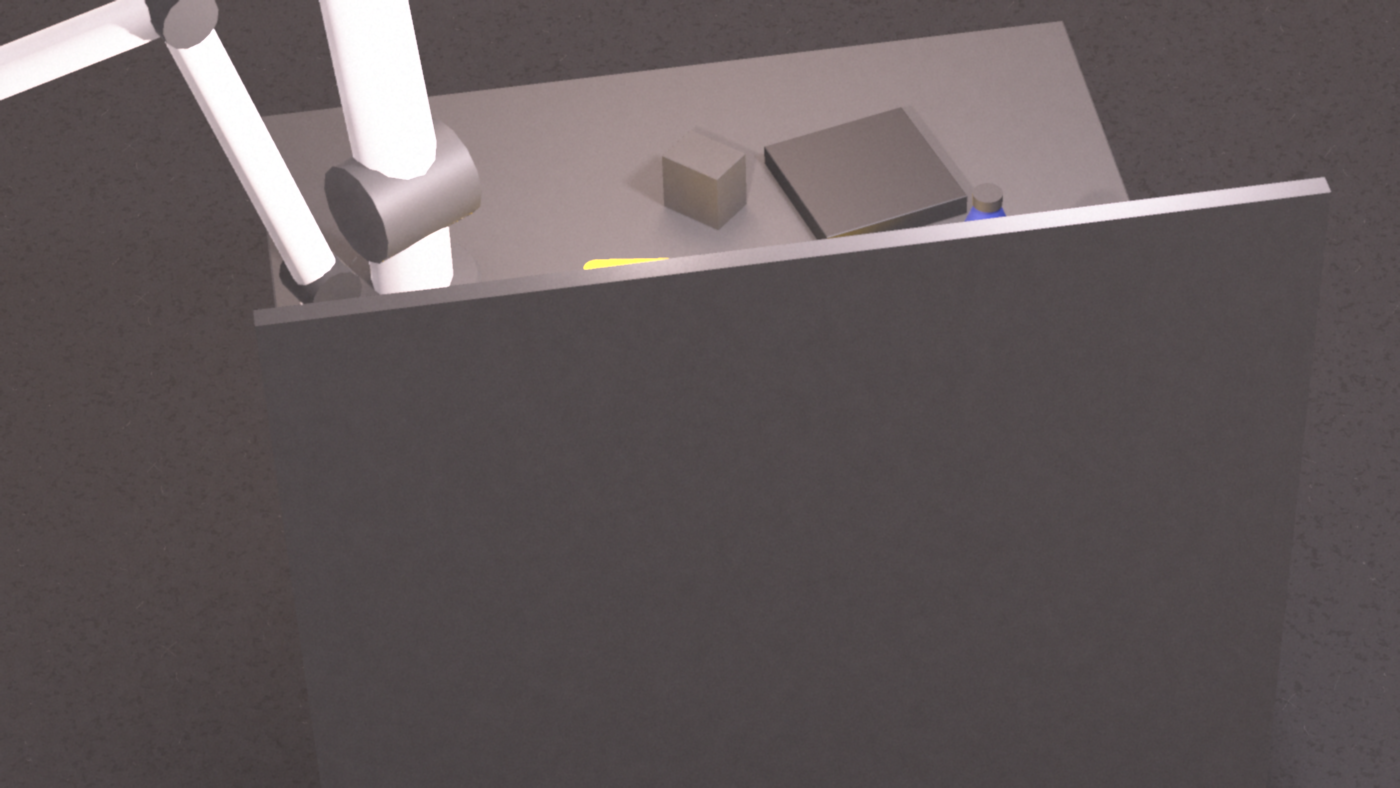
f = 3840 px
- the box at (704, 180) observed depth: 3.95 m
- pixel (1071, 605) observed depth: 3.55 m
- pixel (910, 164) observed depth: 4.01 m
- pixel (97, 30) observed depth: 3.40 m
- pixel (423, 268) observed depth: 3.83 m
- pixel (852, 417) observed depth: 3.34 m
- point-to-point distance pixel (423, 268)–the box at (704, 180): 0.32 m
